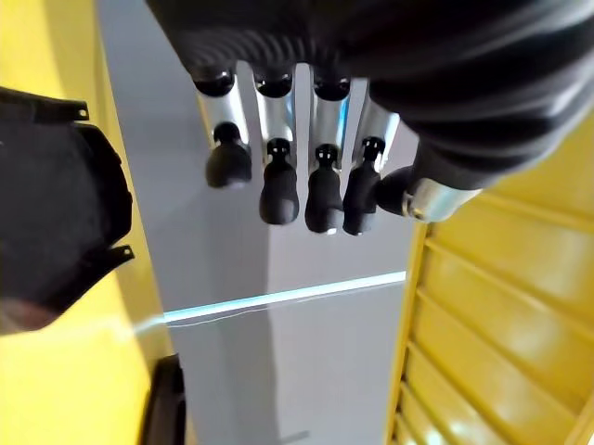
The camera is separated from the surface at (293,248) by 92 centimeters.
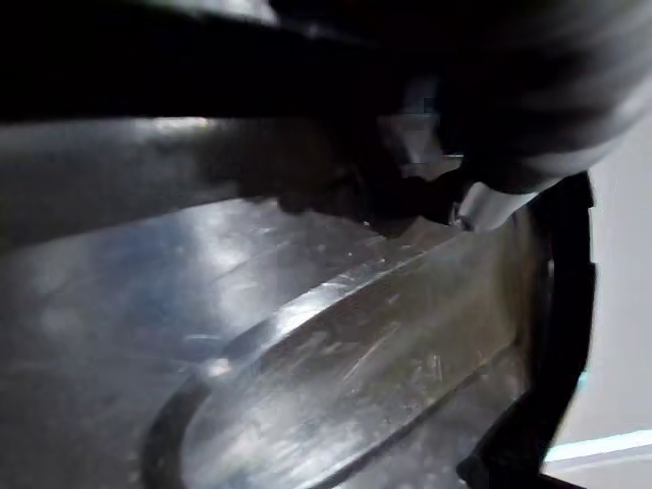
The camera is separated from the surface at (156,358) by 5 centimeters.
